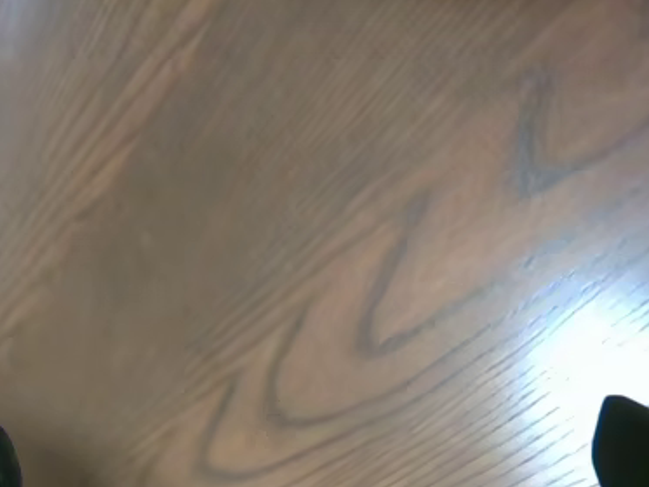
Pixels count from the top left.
Measured from the camera, the surface at 331,400 is 0.38 meters away.
When the surface at 383,25 and the surface at 274,444 are compared by distance to the camera, the closer is the surface at 383,25.
In this photo, of the surface at 80,348 and the surface at 340,129, the more distant one is the surface at 80,348.
Judging by eye, the surface at 75,385 is 0.50 meters from the camera.
Along the camera's viewing axis, the surface at 164,284 is 0.43 meters out.
